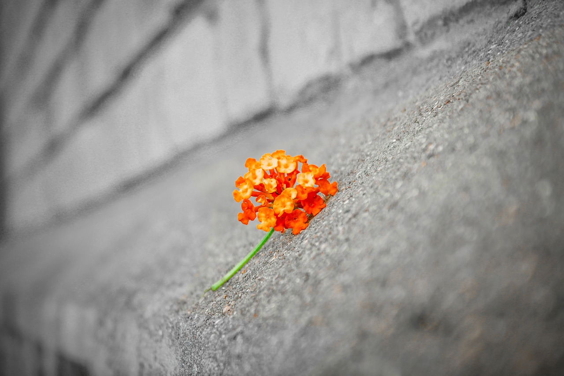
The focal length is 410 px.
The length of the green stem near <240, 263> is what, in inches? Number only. 1.3
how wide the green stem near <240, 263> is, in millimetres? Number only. 2
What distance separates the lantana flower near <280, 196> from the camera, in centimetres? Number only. 12.5
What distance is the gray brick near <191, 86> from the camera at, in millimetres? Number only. 274
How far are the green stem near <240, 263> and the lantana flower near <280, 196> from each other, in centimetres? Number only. 3.3
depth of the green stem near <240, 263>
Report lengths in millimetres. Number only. 143
